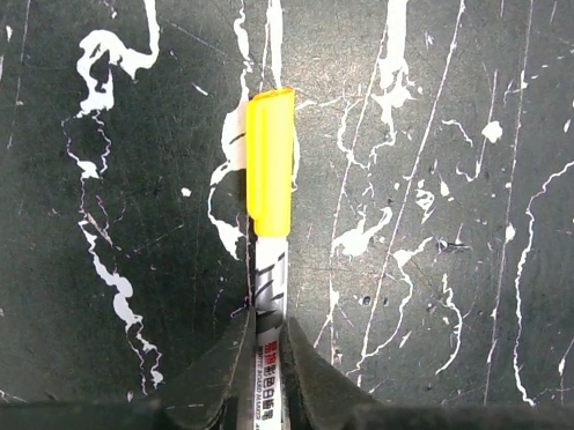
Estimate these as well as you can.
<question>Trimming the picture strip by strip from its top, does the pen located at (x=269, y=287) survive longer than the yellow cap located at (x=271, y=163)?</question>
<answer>yes</answer>
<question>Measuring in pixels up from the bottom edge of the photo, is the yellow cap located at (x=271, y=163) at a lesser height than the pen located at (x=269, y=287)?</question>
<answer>no</answer>
